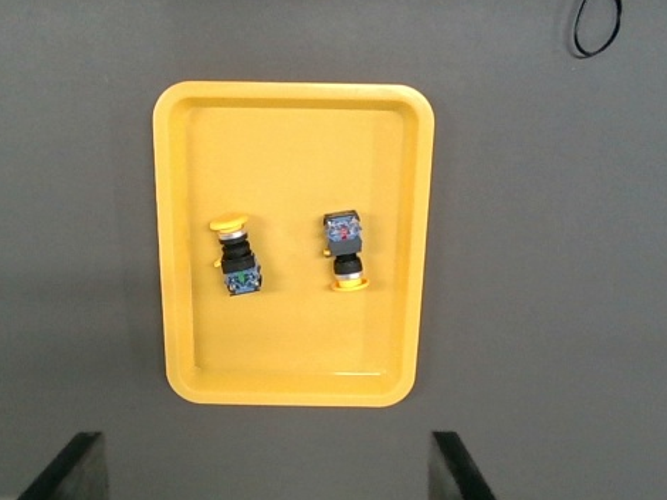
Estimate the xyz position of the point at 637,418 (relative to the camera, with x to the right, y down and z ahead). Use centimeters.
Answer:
(34.6, 19.2, 64.6)

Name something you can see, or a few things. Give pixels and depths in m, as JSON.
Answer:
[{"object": "yellow tray", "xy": [290, 107], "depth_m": 0.538}]

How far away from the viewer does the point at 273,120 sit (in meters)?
0.543

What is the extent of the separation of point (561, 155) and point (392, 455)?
378 millimetres

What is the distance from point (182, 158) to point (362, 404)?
322 millimetres

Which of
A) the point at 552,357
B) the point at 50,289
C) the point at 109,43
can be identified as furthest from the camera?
the point at 552,357

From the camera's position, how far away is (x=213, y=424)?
623 mm

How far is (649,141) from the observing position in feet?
1.861

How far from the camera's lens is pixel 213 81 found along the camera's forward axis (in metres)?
0.510

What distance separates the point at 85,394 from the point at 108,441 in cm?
6.4

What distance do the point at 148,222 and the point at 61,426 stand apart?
0.892 feet

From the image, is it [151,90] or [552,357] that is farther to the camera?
[552,357]

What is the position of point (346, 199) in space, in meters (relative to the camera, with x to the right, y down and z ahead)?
(0.013, -0.051, 0.566)

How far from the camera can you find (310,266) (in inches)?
22.91

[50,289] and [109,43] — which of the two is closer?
[109,43]

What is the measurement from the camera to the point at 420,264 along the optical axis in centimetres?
55.9

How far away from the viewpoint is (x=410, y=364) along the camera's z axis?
23.14 inches

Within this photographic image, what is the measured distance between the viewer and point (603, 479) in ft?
2.179
